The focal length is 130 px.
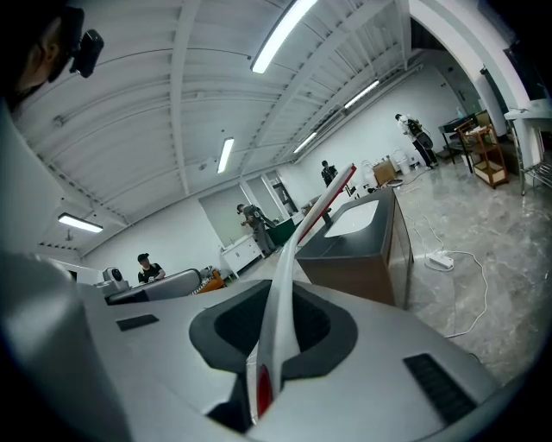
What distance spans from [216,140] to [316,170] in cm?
444.1

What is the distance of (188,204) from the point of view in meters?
3.574

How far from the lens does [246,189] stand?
4.675m

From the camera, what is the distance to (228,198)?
432.9 centimetres

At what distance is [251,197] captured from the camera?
469.1 centimetres

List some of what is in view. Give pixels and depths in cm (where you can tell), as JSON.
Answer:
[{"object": "white sink", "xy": [353, 219], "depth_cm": 78.9}, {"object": "squeegee", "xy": [297, 251]}]

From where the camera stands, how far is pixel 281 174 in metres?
5.604

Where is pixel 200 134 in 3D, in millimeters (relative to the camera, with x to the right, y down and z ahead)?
(-1430, -1534, 1992)

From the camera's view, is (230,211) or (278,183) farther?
(278,183)

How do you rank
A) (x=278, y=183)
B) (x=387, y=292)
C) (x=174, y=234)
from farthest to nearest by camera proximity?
(x=278, y=183)
(x=174, y=234)
(x=387, y=292)

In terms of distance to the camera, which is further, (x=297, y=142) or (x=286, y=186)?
(x=286, y=186)

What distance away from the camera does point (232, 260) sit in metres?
3.340

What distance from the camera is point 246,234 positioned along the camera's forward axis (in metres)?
4.303

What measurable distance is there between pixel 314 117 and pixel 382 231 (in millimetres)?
4347

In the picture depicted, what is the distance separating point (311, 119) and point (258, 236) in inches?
156.65

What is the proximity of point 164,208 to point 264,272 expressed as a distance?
3.447 meters

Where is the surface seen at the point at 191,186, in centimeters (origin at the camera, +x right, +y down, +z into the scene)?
(-257.5, -91.6, 343.8)

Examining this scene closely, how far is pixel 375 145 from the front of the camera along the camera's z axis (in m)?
3.496
